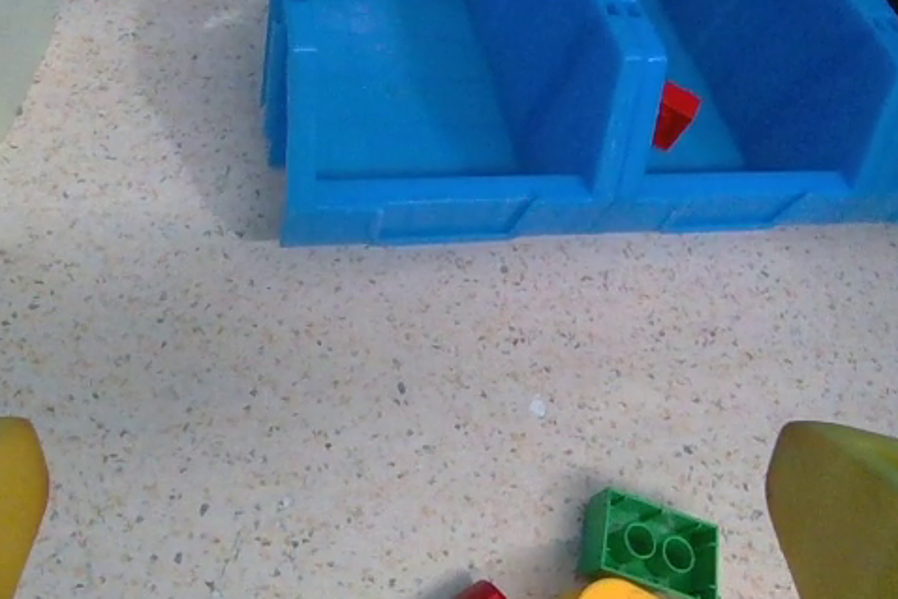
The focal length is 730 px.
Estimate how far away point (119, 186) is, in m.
0.352
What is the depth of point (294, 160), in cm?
29.4
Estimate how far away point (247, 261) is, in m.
0.343
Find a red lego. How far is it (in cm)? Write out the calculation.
Position in the image: (679, 107)
Endpoints: (664, 150), (684, 89)
Span in the image = sqrt((684 - 664)^2 + (150 - 89)^2) = 64 px
Physical span: about 3.8 cm
Distance from the camera = focal length * physical span / span in the image = 730 * 3.8 / 64 = 43.3 cm
